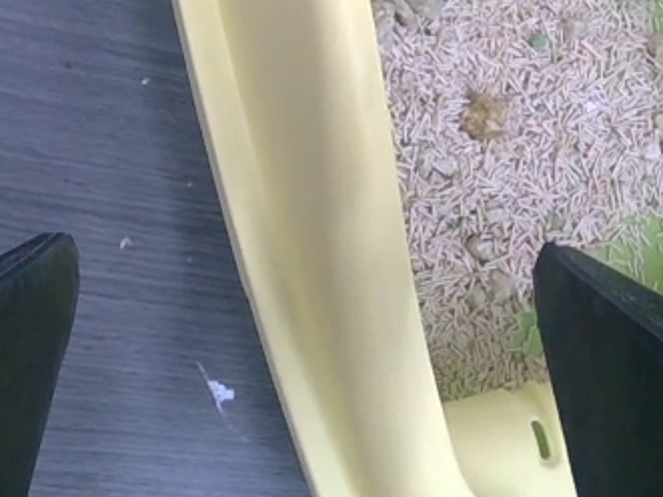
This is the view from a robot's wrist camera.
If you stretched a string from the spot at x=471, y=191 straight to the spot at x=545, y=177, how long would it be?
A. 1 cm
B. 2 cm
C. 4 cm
C. 4 cm

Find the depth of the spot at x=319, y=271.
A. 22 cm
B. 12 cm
A. 22 cm

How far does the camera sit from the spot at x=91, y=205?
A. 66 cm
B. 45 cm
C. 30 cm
C. 30 cm

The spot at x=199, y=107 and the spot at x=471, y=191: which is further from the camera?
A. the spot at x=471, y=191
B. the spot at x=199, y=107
A. the spot at x=471, y=191

